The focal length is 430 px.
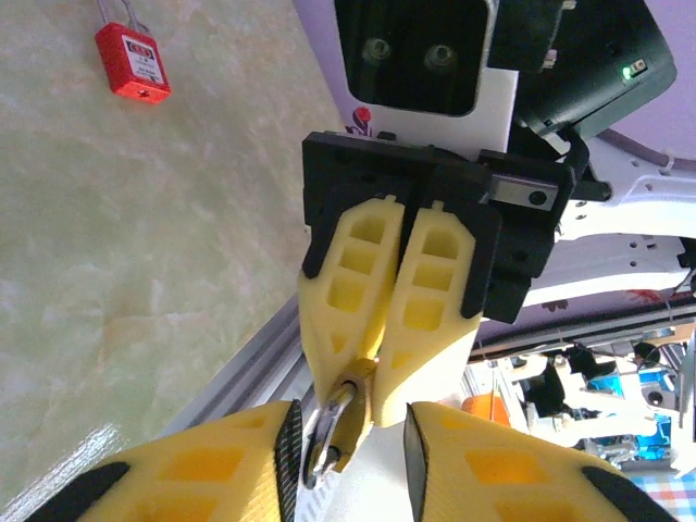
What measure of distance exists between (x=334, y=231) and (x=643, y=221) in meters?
0.267

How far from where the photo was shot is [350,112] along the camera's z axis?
2.458 ft

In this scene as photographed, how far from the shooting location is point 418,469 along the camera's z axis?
8.3 cm

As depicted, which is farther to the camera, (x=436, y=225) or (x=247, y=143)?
(x=247, y=143)

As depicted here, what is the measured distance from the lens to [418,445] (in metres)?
0.081

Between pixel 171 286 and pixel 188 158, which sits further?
pixel 188 158

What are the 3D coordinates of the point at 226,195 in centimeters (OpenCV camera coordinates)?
(-11.0, -5.9, 38.6)

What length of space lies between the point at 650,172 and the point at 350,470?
1.219 ft

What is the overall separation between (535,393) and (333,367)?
1.438 m

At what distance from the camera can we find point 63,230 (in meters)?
0.245

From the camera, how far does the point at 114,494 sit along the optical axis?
0.057 meters

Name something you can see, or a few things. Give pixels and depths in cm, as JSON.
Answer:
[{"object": "red padlock", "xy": [133, 61], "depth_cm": 30.3}]

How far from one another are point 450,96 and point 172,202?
25.8cm

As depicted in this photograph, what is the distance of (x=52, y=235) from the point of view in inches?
9.39

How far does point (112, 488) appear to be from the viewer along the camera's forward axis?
58mm

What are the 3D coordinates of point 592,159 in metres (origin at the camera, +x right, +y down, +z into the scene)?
(0.163, -0.068, 0.284)

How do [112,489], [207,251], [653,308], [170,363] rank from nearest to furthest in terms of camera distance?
[112,489], [170,363], [207,251], [653,308]

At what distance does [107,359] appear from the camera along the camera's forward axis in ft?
0.805
